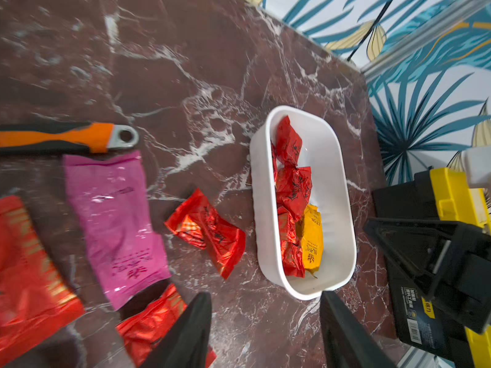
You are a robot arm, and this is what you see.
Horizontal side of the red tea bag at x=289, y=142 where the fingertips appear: left
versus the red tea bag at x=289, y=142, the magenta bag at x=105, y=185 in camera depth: closer
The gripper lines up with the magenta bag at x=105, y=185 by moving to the left.
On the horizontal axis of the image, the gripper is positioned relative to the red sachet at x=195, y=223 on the right.
